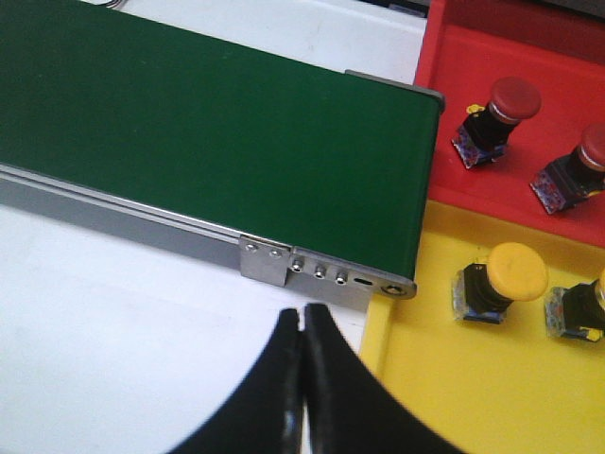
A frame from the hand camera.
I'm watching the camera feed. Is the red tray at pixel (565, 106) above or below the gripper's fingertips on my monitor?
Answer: Above
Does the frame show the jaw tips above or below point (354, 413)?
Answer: Above
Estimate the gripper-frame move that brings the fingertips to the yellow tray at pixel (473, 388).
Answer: Right 11.5 cm, then down 15.3 cm, then forward 16.4 cm
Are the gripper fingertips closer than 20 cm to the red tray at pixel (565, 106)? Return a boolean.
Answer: False
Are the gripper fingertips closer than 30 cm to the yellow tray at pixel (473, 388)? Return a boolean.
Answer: True
